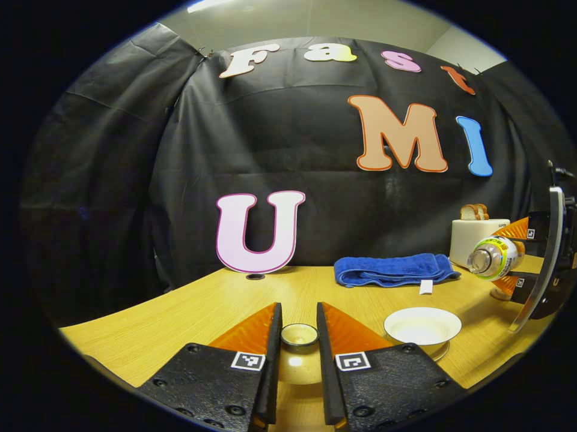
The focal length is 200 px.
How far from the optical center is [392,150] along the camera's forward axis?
0.547 meters

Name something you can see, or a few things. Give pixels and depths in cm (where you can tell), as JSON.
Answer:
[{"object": "folded blue towel", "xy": [394, 269], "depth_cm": 45.8}, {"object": "wooden table", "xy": [187, 318], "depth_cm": 24.7}, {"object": "white teacup", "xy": [422, 326]}, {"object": "white toaster", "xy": [472, 240]}, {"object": "teacup lid", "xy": [299, 336]}, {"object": "uncapped bottle", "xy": [492, 258]}]

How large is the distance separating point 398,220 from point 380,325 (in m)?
0.469

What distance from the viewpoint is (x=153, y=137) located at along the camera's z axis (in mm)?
580

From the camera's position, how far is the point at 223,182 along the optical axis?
686mm

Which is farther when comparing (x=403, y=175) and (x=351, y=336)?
(x=403, y=175)

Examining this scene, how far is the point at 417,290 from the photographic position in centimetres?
33.7

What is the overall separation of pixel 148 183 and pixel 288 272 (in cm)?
64.8

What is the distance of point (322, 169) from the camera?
62.3 centimetres

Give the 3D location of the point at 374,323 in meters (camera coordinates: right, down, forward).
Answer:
(0.133, 0.194, 0.237)

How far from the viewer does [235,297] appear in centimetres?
37.4

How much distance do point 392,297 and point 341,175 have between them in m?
0.453

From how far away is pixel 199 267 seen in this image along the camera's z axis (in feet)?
2.090

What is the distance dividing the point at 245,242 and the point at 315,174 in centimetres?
37.0

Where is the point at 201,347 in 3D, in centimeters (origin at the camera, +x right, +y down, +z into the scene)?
(-4.2, 6.8, 6.2)

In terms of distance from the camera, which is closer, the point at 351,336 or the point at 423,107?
the point at 351,336

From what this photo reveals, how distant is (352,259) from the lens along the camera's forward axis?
56.4 centimetres
